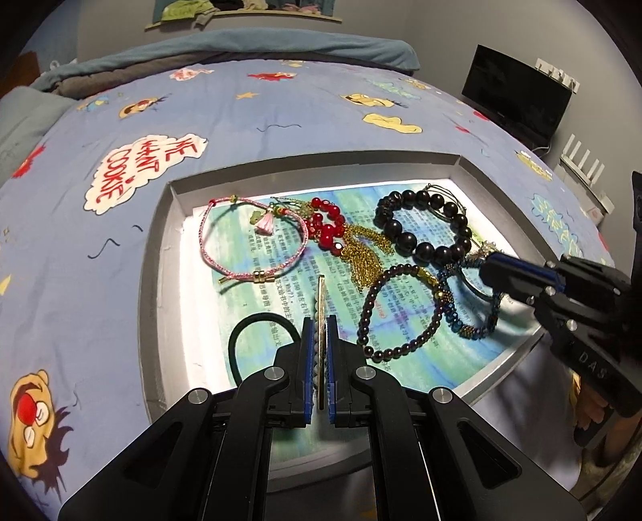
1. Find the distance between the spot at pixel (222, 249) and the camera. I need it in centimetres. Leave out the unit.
15.7
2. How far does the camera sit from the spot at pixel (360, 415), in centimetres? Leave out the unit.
6.4
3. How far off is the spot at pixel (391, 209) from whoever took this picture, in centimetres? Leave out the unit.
18.9
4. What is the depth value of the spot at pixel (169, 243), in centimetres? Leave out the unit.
14.1
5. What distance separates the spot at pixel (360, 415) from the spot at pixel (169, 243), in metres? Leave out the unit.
0.148
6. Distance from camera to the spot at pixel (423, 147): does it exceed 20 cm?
Yes.
